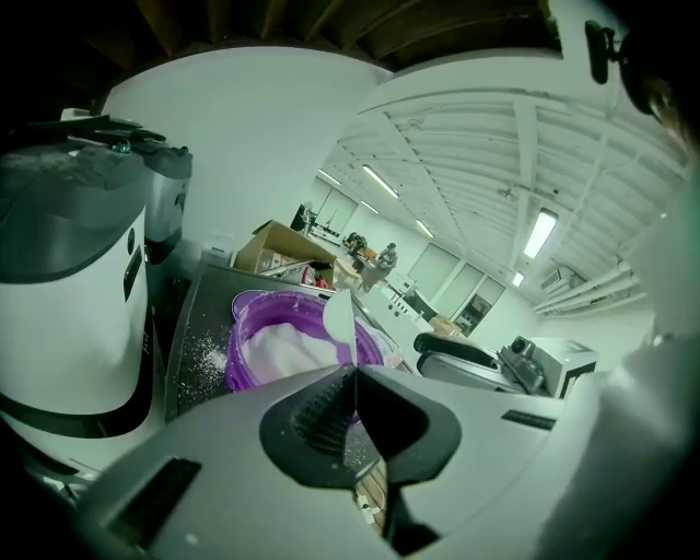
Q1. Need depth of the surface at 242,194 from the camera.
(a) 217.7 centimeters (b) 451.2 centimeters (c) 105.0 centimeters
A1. c

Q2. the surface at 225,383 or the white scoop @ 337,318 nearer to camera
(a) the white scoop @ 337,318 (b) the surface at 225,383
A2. a

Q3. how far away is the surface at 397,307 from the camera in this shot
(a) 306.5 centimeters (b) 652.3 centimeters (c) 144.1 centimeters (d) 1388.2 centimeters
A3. a

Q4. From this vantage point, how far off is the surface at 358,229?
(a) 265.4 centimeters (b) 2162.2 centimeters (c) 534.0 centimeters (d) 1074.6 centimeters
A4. c

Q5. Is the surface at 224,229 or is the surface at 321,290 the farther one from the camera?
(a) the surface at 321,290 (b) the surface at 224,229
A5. b

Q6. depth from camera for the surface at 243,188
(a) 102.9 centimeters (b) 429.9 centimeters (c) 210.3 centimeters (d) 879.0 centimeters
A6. a

